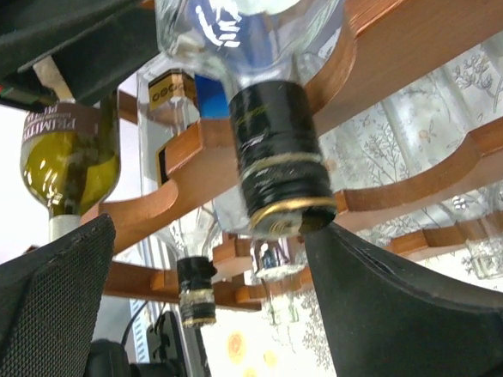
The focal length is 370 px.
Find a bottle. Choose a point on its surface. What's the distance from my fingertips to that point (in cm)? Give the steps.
Where the fingertips would meet: pixel (210, 221), depth ≈ 14.9 cm
Bottle: pixel (70, 136), depth ≈ 27.2 cm
Forward = object depth - fingertip depth = 27.2 - 14.9 = 12.3 cm
Right of the fingertips ≈ -10.3 cm
Down from the fingertips ≈ -4.6 cm
Straight-line distance = √(forward² + right² + down²) = √(12.3² + (-10.3)² + (-4.6)²) = 16.7 cm
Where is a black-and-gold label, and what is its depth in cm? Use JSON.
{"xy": [174, 85], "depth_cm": 37.4}
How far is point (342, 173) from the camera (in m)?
0.40
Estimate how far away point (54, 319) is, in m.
0.09
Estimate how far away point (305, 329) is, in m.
0.39
